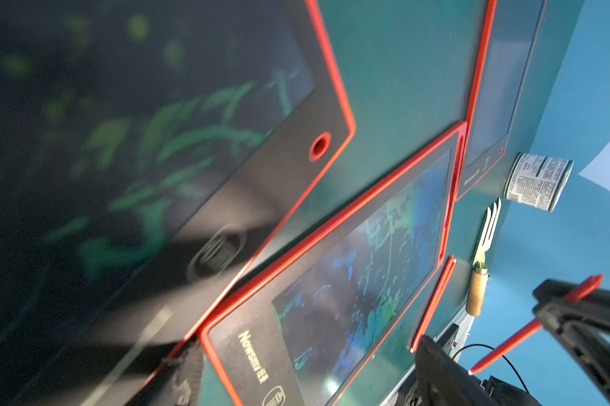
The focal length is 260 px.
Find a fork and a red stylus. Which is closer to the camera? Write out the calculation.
Fork: at (492, 212), depth ~ 37.7 cm
Red stylus: at (449, 268), depth ~ 30.6 cm
Comparison: 30.6 < 37.7
Closer to the camera: red stylus
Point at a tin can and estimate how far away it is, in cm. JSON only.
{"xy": [538, 174], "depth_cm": 36.4}
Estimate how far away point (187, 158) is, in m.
0.070
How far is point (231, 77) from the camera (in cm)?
7.2
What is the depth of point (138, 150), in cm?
6.2
